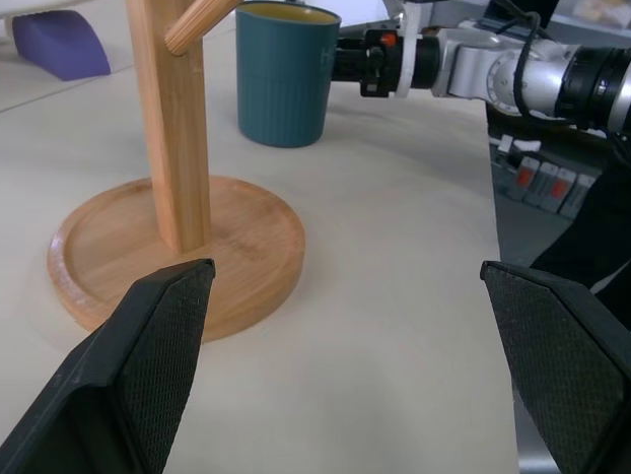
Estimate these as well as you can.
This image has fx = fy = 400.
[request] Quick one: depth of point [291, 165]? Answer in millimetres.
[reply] About 316 millimetres.
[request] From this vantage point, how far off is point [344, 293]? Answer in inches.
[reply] About 8.5 inches.
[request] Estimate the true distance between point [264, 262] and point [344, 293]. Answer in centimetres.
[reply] About 4.6 centimetres.
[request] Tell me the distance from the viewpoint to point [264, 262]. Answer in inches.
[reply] About 8.3 inches.
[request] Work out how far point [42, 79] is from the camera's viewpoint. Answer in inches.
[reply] About 15.1 inches.
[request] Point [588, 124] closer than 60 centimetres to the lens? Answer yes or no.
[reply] Yes.
